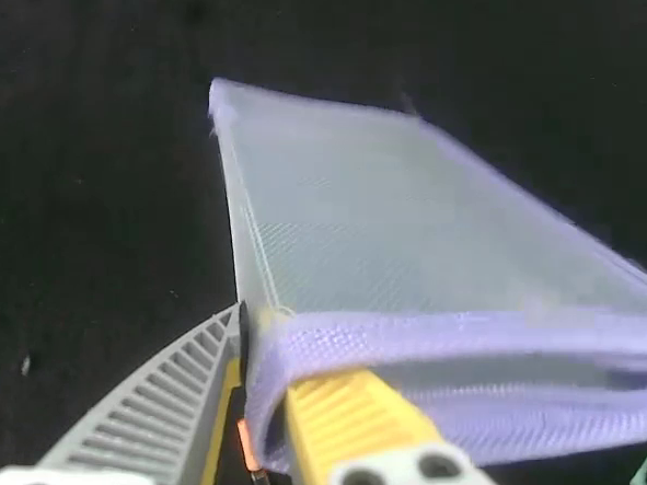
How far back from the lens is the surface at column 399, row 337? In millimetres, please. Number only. 113
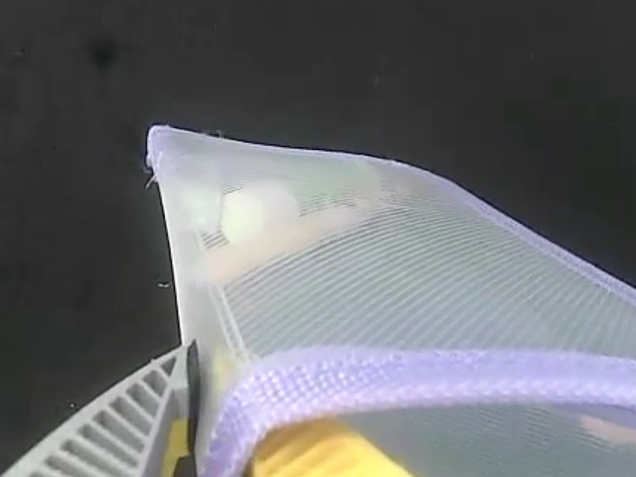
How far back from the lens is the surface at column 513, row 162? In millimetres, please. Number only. 305
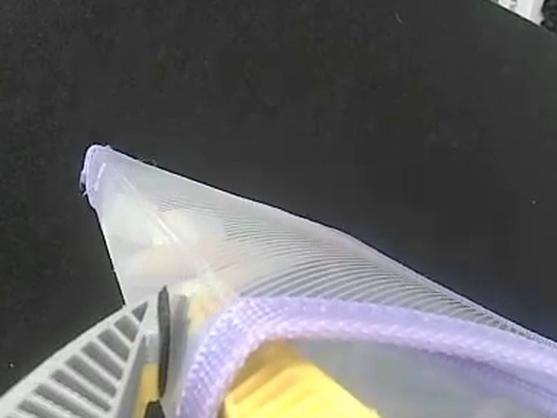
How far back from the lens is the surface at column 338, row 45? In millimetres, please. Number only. 366
